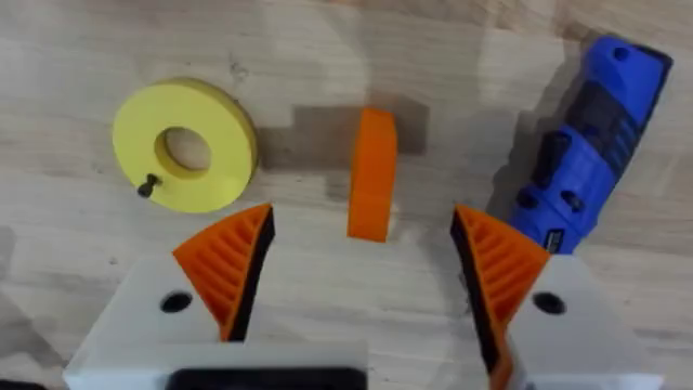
> Length of the straight line joining the small dark screw located at (x=145, y=189) and the yellow disc located at (x=181, y=102)? Roughly is fine.
Approximately 6 cm
> How wide must the gripper open to fit around the yellow disc located at (x=181, y=102)? Roughly is fine.
Approximately 9 cm
> How much distance separates the camera from the small dark screw located at (x=145, y=189)? Roughly is fine.
Approximately 25 cm
